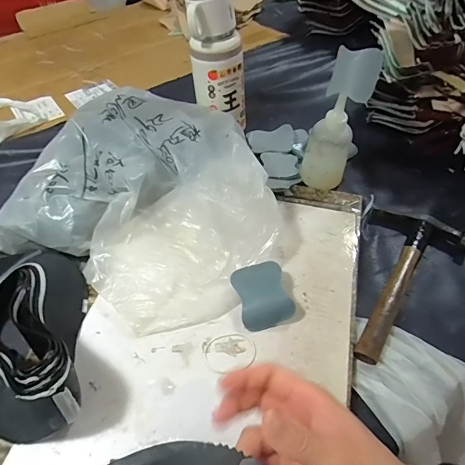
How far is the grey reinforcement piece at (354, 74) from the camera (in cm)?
47.7
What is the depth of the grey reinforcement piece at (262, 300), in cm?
43.8
